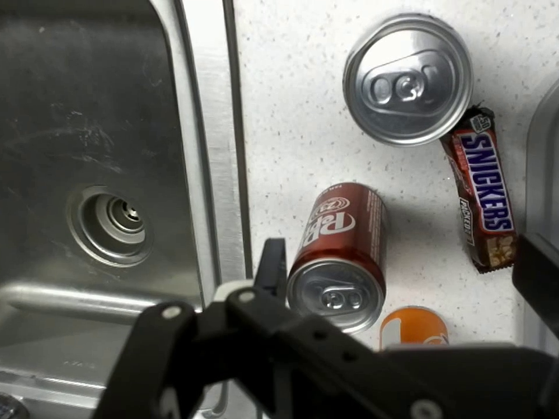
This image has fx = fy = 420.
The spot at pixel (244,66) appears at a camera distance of 29 centimeters.
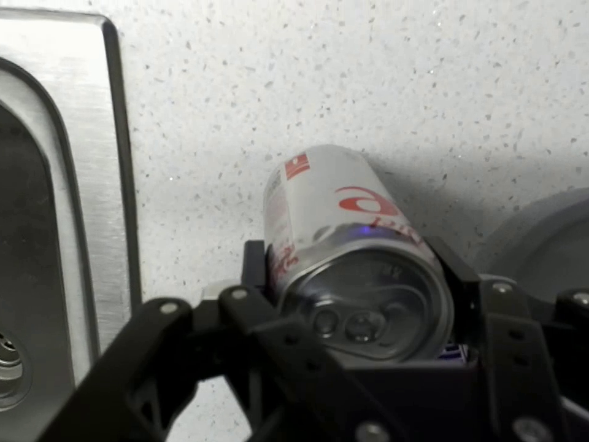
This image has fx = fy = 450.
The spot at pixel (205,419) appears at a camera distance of 29 centimeters.
